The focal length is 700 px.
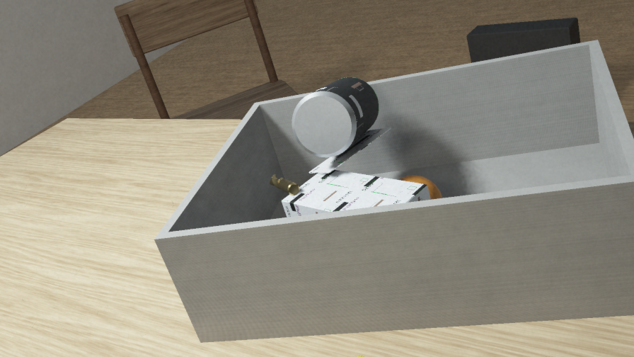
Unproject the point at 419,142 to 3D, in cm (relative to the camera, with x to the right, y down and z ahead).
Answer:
(12.3, -4.4, 83.4)

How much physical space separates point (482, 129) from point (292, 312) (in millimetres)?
333

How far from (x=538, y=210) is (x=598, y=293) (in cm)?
8.8

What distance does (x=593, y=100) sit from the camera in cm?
76.3

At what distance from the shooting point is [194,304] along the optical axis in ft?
2.115

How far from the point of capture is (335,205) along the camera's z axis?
0.651 m

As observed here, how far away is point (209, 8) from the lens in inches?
86.38

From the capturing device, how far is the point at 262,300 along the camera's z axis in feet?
2.046

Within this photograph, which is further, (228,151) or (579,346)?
(228,151)

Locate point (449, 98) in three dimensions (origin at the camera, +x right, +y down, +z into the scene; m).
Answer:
(0.152, -0.092, 0.798)

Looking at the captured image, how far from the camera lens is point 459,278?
0.564 m

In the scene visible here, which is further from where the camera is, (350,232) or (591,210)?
(350,232)

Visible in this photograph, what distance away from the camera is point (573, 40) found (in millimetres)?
2196

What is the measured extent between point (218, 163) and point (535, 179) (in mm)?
341

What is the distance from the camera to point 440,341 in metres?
0.578

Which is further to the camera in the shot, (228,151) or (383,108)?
(383,108)

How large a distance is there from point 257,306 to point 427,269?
161mm
